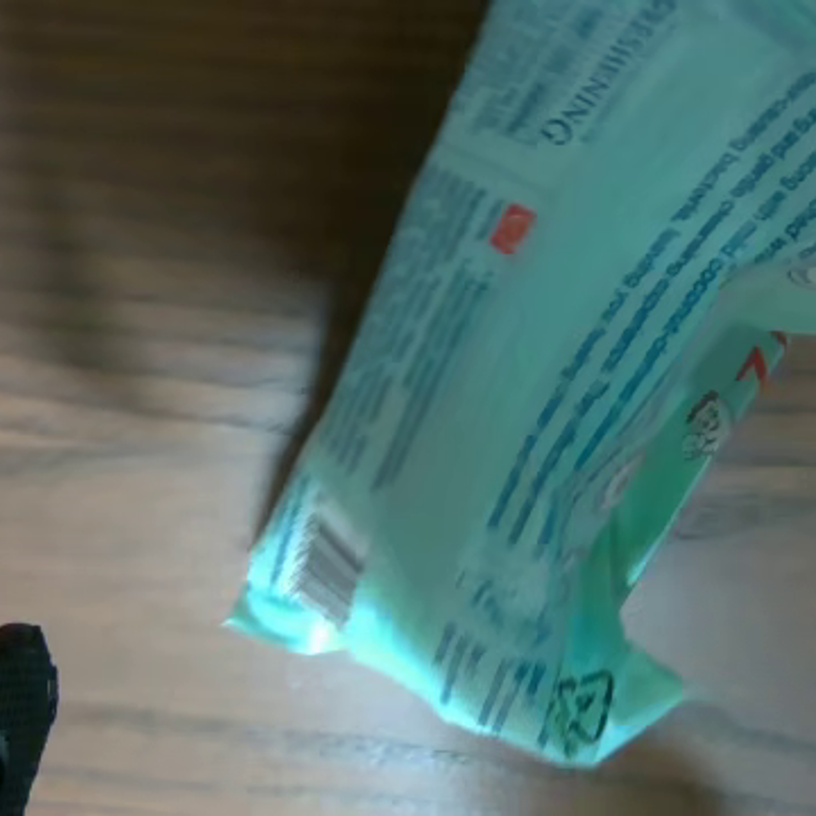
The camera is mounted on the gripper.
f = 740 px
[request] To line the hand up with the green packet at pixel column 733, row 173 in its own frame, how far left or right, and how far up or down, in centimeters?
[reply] 3.5 cm right, then 6.1 cm up
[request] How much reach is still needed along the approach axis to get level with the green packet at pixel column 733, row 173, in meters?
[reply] 0.006 m
